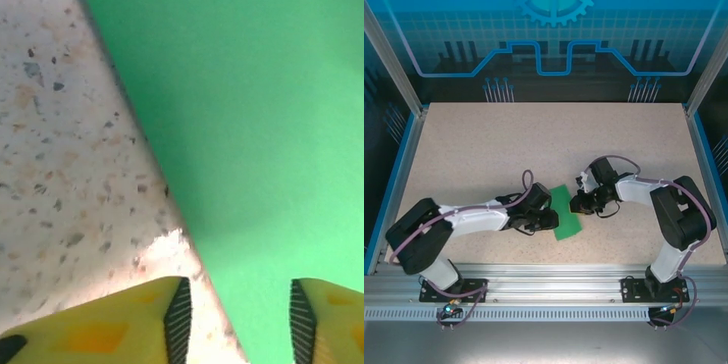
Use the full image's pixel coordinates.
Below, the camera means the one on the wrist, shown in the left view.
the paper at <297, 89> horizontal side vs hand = right
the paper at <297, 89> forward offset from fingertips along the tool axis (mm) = 44
